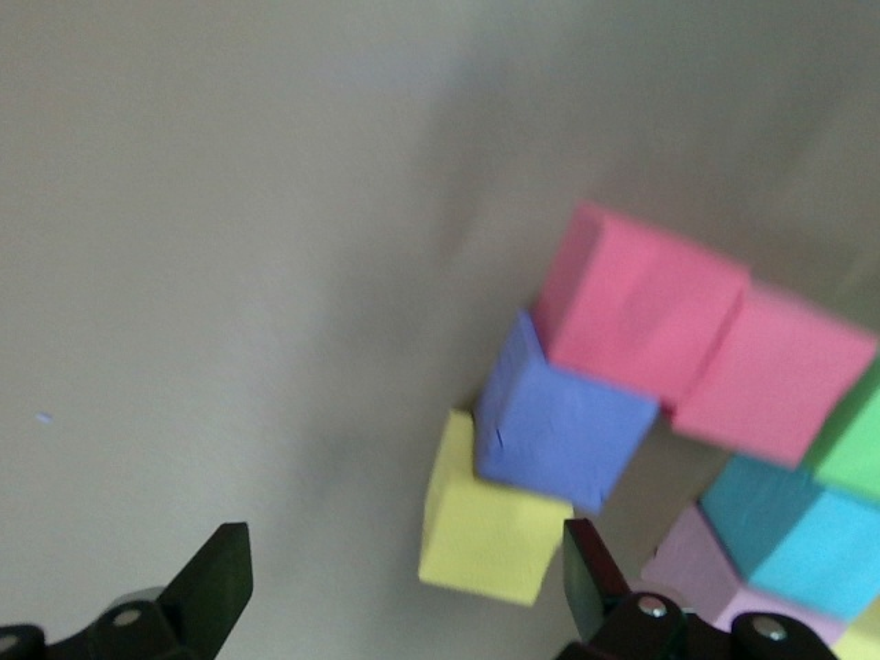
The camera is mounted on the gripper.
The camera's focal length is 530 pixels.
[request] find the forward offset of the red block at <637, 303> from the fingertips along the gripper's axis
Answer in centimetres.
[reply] Still 4.1 centimetres.
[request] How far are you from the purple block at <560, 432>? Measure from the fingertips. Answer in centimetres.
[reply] Distance is 8.4 centimetres.
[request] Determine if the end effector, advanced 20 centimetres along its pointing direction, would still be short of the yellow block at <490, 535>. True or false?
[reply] False
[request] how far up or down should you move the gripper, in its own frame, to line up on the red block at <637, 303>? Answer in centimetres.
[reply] The gripper should go 6.6 centimetres up.
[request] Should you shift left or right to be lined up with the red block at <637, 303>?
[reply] Easy: right.
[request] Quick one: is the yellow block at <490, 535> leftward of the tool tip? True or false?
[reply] False
